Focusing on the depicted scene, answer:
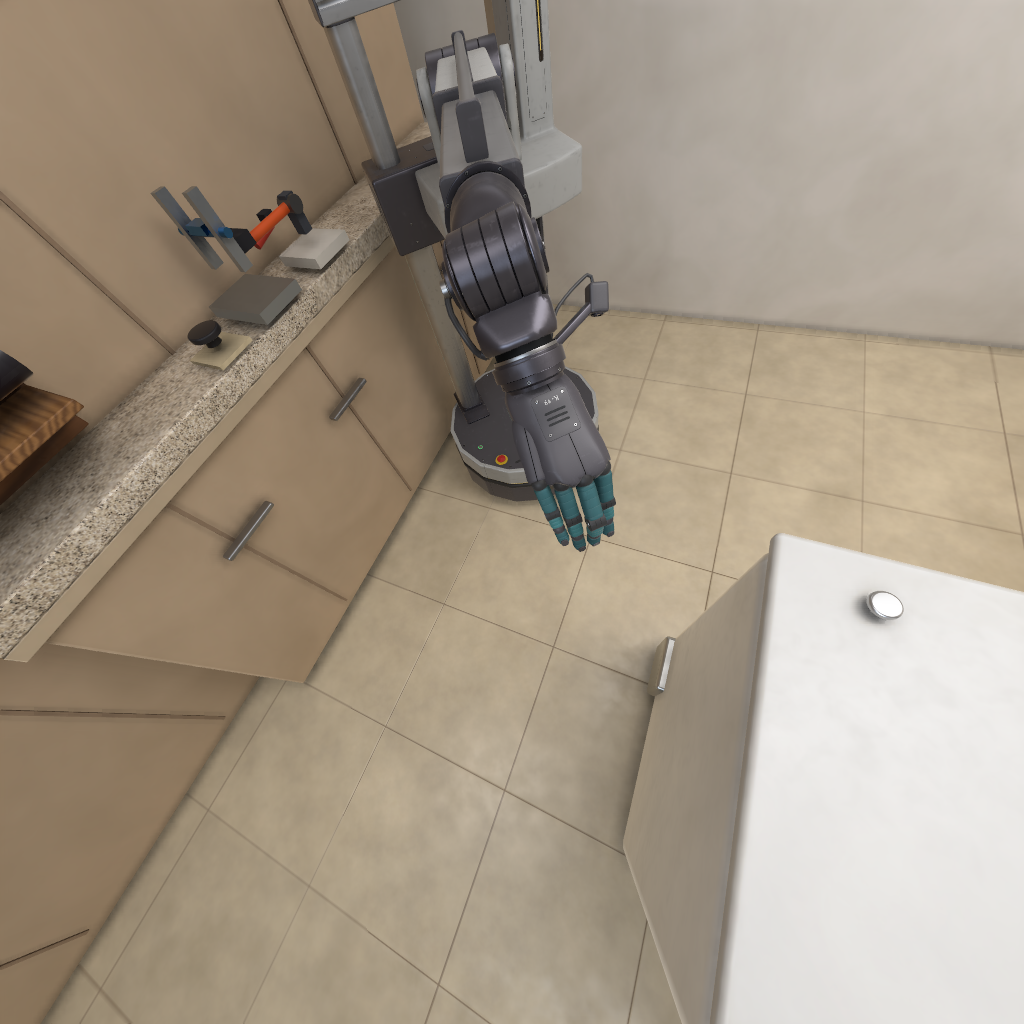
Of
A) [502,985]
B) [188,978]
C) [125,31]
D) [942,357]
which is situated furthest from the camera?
[942,357]

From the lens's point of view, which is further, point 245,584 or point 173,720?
point 173,720

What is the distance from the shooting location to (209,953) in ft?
3.63

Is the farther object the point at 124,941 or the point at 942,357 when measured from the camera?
the point at 942,357

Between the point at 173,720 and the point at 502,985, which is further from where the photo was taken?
the point at 173,720

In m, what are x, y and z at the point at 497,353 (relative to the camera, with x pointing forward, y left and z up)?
(0.318, 0.012, 0.131)

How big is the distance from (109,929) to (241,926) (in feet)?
1.45

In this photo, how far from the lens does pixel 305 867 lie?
1167 millimetres

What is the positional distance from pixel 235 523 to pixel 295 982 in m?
1.26

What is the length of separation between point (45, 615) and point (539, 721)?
1.20 m

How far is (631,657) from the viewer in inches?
51.34

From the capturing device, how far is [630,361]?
197.1 cm

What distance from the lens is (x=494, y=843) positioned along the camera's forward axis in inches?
44.23

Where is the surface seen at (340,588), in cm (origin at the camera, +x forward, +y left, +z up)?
(146.3, 65.2, -29.1)

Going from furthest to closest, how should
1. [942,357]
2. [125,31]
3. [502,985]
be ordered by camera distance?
[942,357] > [502,985] > [125,31]

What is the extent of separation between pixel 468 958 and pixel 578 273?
2734 mm

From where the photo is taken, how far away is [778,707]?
1.499 feet

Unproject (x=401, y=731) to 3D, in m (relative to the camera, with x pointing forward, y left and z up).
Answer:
(1.307, 0.375, -0.745)

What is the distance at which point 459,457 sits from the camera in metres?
1.84

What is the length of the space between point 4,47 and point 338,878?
1.96 m

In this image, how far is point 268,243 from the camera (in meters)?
1.10

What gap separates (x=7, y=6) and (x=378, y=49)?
0.99m

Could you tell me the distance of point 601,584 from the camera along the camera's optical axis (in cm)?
144.0
